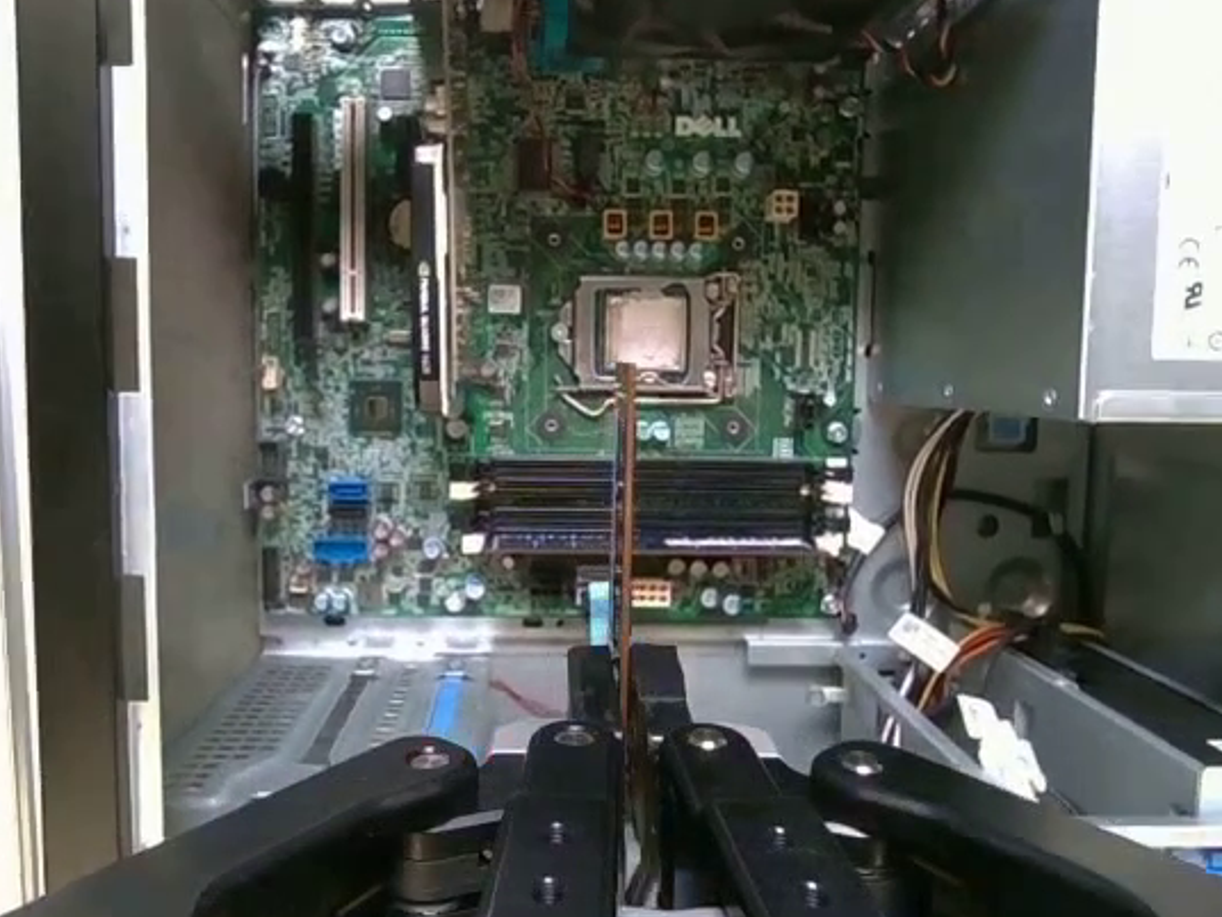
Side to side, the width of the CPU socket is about 4.6 cm.
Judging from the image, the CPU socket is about 7.2 cm long.
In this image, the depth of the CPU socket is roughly 36.4 cm.
